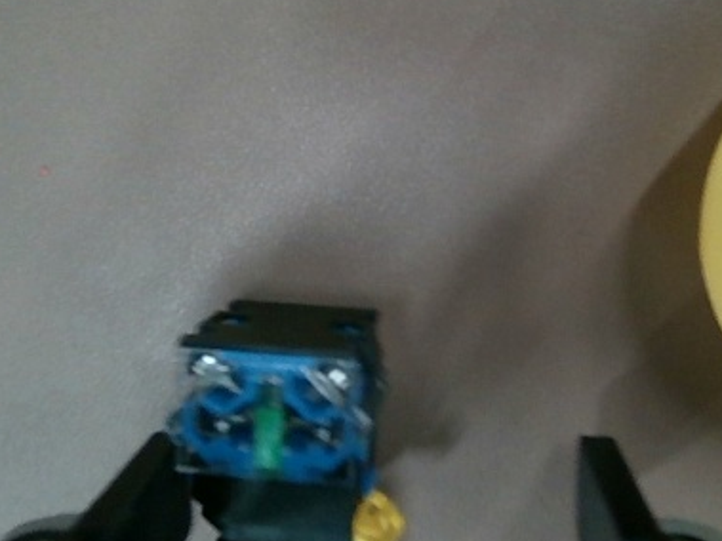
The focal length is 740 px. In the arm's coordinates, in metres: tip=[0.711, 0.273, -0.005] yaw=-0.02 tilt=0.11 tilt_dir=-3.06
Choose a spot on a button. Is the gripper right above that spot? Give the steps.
Button: pixel (279, 423)
Where the gripper would land: (392, 459)
Offset right in the image ≈ -0.012 m
Offset up in the image ≈ 0.025 m
Image right, in the arm's axes = (cos(yaw), sin(yaw)) = (cos(-0.02), sin(-0.02)) = (1.000, -0.020)
Image up, in the arm's axes = (-sin(yaw), cos(yaw)) = (0.020, 1.000)
Move = offset right × image right + offset up × image up = -0.012 × (1.000, -0.020) + 0.025 × (0.020, 1.000) = (-0.011, 0.025) m
Target = tip + move = (0.711, 0.273) + (-0.011, 0.025) = (0.700, 0.298) m
Length of the move = √((-0.011)² + 0.025²) = 0.027 m
Lined up (within 0.02 m)? 0.027 ≥ 0.02, so no
